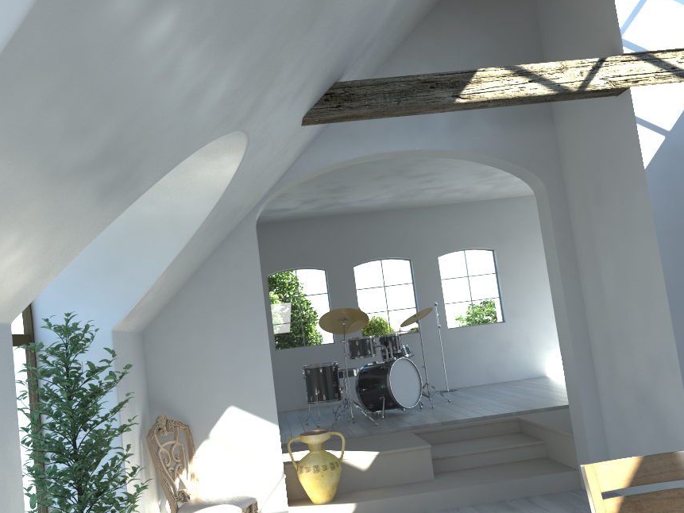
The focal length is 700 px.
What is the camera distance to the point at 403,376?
28.9 feet

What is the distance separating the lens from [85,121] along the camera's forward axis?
1.99 meters

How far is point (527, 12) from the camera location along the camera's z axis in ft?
21.2

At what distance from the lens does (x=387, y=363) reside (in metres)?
8.84

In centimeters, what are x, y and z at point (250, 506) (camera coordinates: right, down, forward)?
(-69, 189, 531)

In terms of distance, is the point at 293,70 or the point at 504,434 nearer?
the point at 293,70

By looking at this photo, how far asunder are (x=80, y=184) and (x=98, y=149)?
0.16 m

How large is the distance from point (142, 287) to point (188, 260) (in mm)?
564

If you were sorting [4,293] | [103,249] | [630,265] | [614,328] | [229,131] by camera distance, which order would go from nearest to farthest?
[4,293], [229,131], [103,249], [630,265], [614,328]

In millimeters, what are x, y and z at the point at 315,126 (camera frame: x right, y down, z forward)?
(-209, -1027, 5566)

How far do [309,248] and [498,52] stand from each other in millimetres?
5462

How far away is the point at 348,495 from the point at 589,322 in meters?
2.61

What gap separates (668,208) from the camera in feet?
16.4

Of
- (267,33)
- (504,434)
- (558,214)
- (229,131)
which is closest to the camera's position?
(267,33)

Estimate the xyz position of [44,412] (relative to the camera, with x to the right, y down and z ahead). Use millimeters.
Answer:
(-1662, 871, 3882)

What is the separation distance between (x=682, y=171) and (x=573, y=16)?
63.7 inches

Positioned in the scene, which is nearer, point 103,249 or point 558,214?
point 103,249

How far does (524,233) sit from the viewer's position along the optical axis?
11.6m

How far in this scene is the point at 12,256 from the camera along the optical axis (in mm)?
2257

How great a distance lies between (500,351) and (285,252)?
12.4 ft

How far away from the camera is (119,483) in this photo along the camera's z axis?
395cm

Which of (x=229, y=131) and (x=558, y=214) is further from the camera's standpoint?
(x=558, y=214)

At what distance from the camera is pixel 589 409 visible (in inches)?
239
